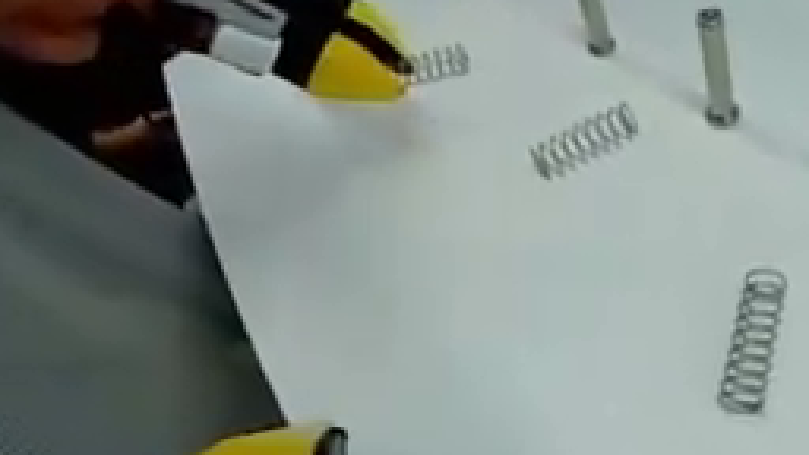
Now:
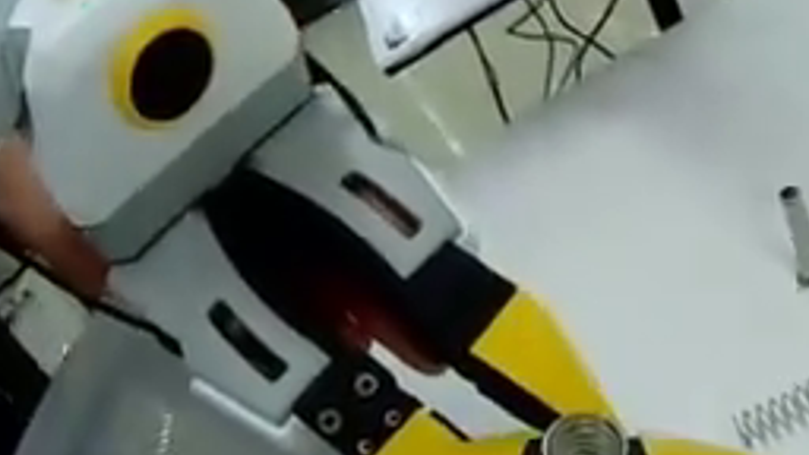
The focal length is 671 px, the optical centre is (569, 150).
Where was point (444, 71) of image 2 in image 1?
out of view
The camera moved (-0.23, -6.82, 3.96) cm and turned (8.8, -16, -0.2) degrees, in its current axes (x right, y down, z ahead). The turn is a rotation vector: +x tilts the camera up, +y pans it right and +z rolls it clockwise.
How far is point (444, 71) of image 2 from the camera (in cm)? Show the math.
Same point in image 1: out of view, so can't triangulate
Estimated depth ≈ 338.2 cm
